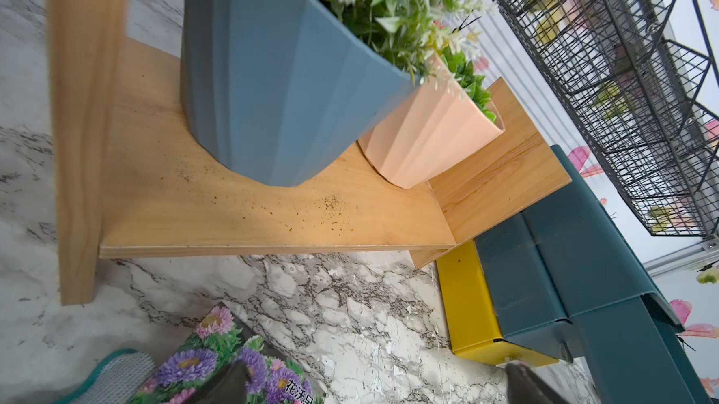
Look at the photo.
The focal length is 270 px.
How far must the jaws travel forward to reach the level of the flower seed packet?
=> 0.062 m
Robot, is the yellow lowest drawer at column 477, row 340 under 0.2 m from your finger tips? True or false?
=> false
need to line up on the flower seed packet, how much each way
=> 0.065 m to the left / 0.108 m down
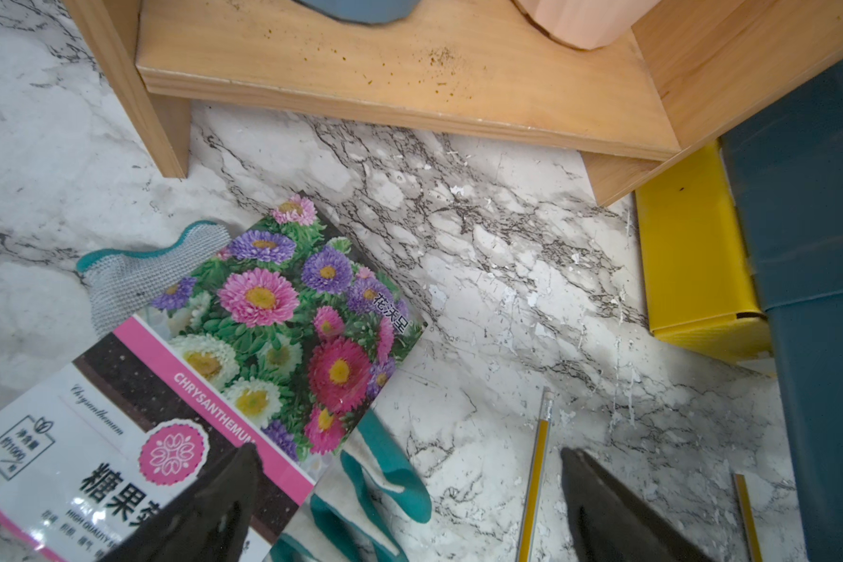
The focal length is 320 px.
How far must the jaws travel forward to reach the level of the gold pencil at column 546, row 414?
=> 0.098 m
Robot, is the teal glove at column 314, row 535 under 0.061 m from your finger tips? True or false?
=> false
